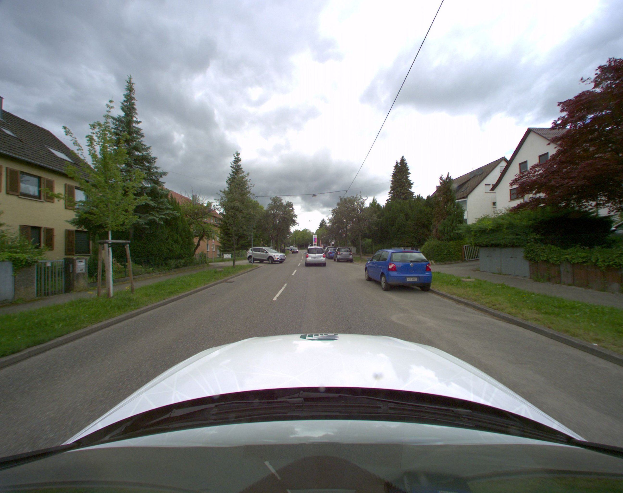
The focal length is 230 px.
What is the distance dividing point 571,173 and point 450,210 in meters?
10.3

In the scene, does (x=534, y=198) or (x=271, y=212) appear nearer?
(x=534, y=198)

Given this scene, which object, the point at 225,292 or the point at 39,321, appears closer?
the point at 39,321

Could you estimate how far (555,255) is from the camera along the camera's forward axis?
817 cm

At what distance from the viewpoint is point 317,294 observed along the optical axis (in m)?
7.34

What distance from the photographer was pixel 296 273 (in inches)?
530

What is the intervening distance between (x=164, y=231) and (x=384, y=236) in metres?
21.0

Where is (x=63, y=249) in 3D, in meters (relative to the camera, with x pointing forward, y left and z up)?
(14.31, 15.50, -0.26)

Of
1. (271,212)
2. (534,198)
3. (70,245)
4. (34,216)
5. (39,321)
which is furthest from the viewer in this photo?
(271,212)

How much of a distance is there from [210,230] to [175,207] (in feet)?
17.5

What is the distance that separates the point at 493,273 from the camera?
10.7 meters

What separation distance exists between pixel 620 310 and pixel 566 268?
405 cm

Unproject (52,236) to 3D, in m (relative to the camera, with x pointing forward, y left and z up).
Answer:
(13.62, 15.38, 0.47)

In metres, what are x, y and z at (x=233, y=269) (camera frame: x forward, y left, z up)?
(16.13, 5.66, -1.65)

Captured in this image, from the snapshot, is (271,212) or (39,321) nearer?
(39,321)

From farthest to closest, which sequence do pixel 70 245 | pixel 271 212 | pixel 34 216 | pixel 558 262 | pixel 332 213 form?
1. pixel 271 212
2. pixel 332 213
3. pixel 70 245
4. pixel 34 216
5. pixel 558 262

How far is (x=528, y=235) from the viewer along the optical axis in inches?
363

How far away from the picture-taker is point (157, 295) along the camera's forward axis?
7.32 metres

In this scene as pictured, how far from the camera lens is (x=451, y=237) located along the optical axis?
54.7 ft

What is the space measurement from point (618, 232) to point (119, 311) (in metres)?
18.8

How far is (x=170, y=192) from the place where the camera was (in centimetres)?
1416

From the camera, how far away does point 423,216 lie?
72.6 feet

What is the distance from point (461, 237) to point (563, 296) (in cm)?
1160
